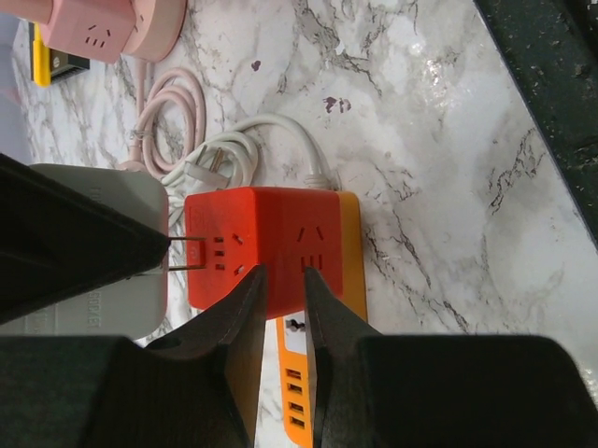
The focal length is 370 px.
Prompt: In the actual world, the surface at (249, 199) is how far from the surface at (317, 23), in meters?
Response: I'd say 0.151 meters.

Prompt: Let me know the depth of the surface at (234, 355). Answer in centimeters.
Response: Close to 8.2 centimeters.

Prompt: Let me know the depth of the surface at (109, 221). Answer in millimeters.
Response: About 123 millimeters from the camera.

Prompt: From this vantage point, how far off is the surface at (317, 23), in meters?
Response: The depth is 0.238 meters.

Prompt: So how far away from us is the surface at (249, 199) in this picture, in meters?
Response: The surface at (249, 199) sits about 0.154 meters away.

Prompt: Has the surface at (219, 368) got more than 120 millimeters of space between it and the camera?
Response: No

